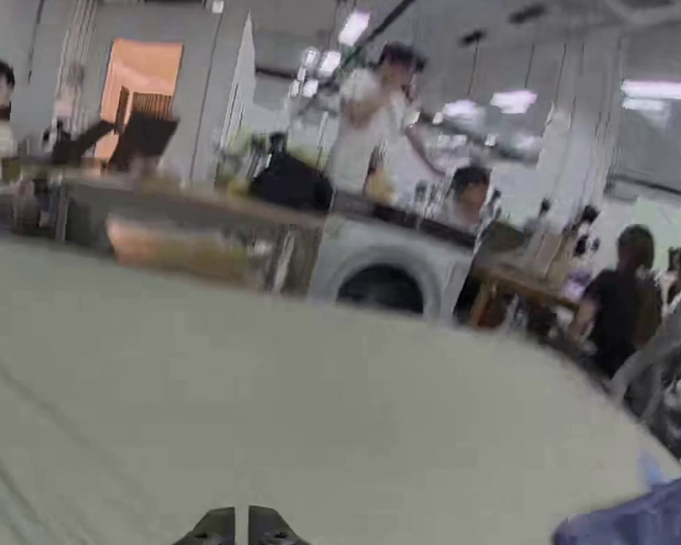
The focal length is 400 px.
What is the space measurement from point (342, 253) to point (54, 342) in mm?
1014

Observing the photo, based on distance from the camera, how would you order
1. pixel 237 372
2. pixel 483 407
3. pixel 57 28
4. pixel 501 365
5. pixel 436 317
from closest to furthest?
pixel 237 372 < pixel 483 407 < pixel 501 365 < pixel 436 317 < pixel 57 28

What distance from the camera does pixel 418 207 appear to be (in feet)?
4.74

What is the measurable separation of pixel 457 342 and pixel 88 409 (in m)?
1.11

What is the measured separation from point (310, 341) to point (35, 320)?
0.54m

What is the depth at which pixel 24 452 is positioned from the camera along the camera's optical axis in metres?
0.27

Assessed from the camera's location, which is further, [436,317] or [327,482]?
[436,317]

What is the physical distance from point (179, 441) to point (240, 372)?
0.681ft

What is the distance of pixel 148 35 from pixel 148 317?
6.14 meters

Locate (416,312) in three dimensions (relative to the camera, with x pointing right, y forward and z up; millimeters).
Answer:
(294, 1527, -145)

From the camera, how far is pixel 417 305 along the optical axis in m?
1.51

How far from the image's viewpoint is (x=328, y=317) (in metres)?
1.05

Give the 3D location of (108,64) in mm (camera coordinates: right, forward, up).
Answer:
(-3216, 4844, 3349)

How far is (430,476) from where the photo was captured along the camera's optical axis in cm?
49.5

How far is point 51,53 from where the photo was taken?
408.1 cm

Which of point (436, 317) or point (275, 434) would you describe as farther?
point (436, 317)

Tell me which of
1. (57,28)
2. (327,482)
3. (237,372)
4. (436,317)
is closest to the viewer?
(327,482)

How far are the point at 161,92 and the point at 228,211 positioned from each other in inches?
213.08

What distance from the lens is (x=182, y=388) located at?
49.1 centimetres

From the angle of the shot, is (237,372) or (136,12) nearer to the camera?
(237,372)

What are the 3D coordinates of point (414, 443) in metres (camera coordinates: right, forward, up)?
(0.122, 0.564, -0.251)

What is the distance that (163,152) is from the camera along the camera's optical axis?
1.39 metres

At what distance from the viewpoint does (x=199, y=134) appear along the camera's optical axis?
5.58 meters
